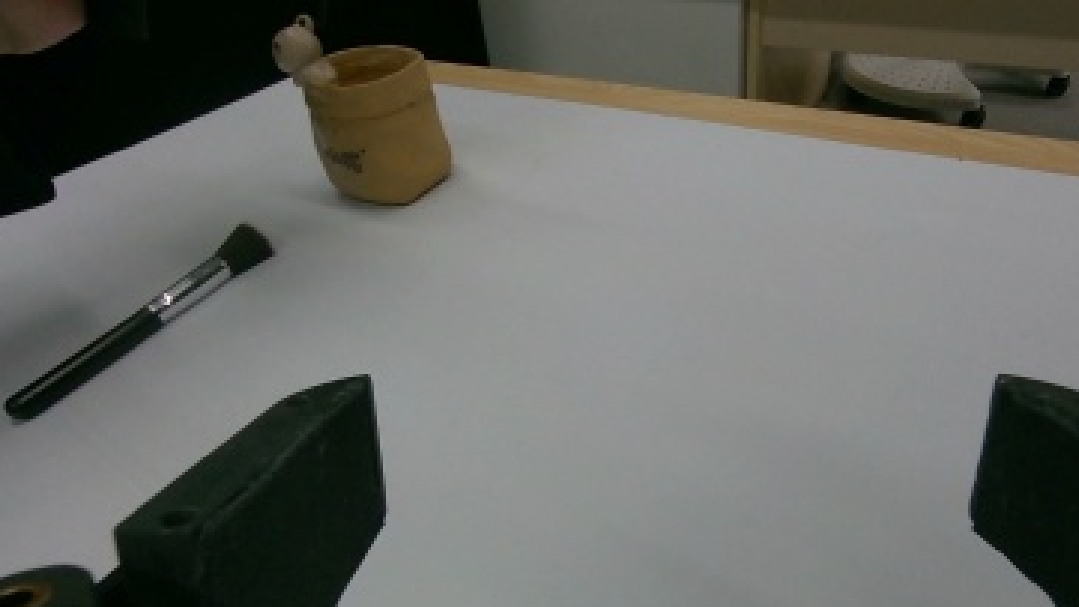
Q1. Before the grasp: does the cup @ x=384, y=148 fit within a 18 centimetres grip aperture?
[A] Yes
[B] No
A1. [A] Yes

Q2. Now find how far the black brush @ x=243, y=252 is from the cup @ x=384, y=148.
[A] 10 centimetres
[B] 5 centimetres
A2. [A] 10 centimetres

